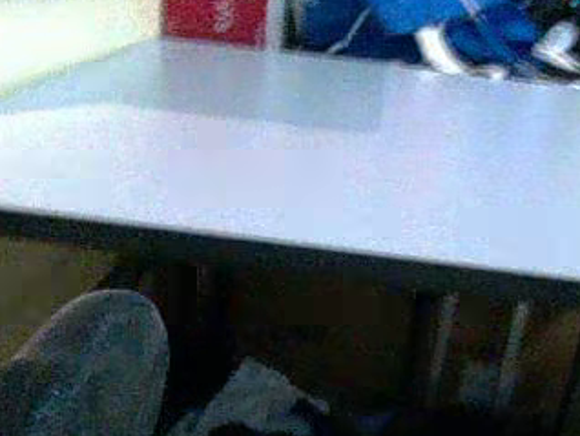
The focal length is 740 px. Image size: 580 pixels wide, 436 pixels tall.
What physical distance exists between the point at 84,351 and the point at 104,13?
918 mm

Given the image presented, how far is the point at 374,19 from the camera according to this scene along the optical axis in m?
1.186

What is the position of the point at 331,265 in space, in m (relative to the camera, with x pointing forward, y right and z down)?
(0.455, 0.026, 0.030)

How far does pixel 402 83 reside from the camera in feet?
3.271

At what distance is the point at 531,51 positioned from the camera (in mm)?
1275

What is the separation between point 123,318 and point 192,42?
1.123 m

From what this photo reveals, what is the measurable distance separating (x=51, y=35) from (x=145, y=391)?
2.563ft

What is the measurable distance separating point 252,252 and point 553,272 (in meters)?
0.186

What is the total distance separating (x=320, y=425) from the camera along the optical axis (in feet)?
3.323

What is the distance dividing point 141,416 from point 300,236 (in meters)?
0.386

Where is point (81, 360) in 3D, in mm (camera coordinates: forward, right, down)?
(79, -22, 15)

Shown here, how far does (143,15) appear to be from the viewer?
1066 mm

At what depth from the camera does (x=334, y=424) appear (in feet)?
3.345

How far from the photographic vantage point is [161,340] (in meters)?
0.102

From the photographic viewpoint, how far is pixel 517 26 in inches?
49.81

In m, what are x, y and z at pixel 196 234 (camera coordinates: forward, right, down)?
(0.477, -0.058, 0.011)

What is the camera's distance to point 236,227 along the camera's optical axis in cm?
49.0
